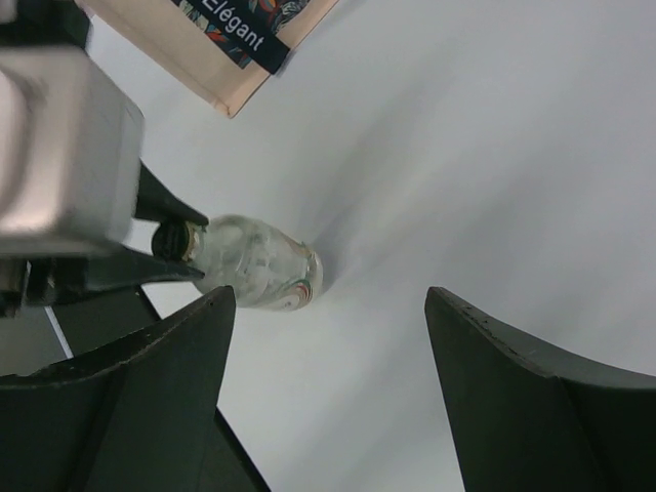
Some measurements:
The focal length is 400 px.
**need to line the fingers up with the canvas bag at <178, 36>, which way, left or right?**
left

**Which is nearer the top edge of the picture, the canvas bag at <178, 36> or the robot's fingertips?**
the canvas bag at <178, 36>

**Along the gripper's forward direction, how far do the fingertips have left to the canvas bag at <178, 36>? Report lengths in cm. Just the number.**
34.0

